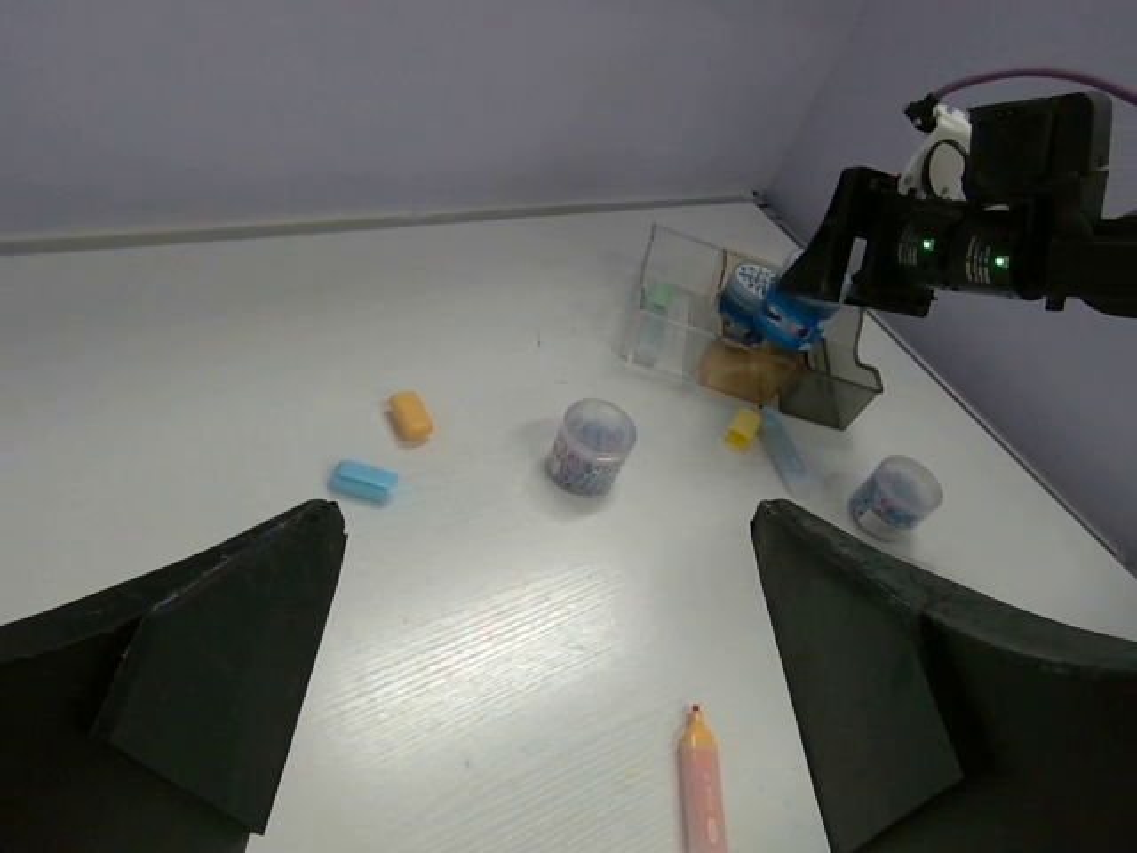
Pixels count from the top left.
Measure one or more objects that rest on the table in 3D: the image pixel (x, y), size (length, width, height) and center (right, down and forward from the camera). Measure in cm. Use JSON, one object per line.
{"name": "clear plastic jar", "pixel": [596, 438], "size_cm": [5.5, 5.2, 5.4], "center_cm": [1.5, 2.1, 54.3]}
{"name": "orange block", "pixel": [411, 418], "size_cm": [4.2, 2.4, 1.5], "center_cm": [-12.4, -0.5, 54.2]}

